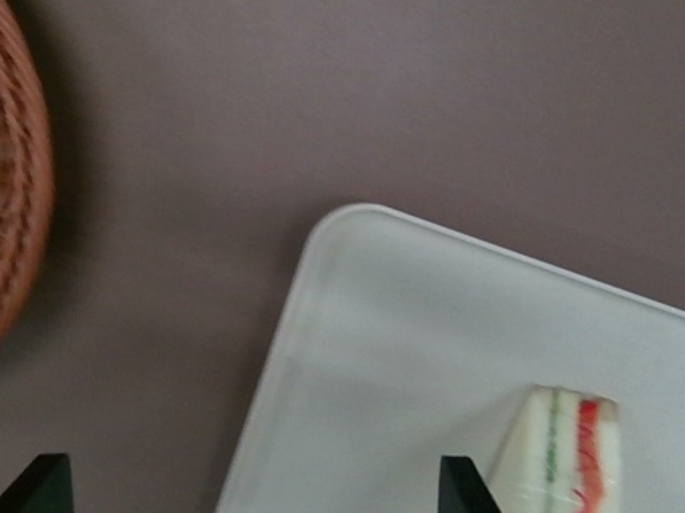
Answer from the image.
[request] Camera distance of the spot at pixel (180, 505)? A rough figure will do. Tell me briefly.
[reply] The depth at the spot at pixel (180, 505) is 0.39 metres.
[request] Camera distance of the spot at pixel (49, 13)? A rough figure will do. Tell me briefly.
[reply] The depth at the spot at pixel (49, 13) is 0.33 metres.
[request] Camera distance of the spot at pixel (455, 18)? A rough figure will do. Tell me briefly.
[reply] The depth at the spot at pixel (455, 18) is 0.32 metres.
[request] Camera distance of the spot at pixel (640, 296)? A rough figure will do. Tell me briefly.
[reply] The depth at the spot at pixel (640, 296) is 0.35 metres.
